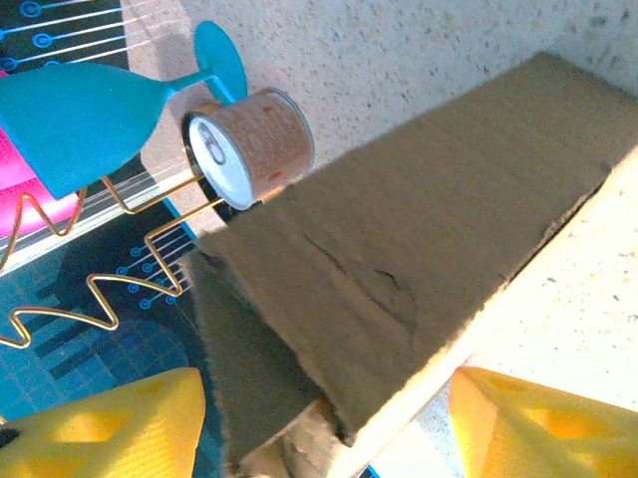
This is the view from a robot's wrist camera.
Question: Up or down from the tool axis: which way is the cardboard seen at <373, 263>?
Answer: Up

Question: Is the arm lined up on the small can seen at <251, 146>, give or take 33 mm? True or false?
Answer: False

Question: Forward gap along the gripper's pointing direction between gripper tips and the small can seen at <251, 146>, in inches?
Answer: 7.9 in

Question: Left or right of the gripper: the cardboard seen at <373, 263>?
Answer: Right

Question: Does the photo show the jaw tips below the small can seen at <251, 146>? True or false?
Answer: True

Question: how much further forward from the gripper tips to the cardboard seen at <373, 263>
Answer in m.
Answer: 0.012 m

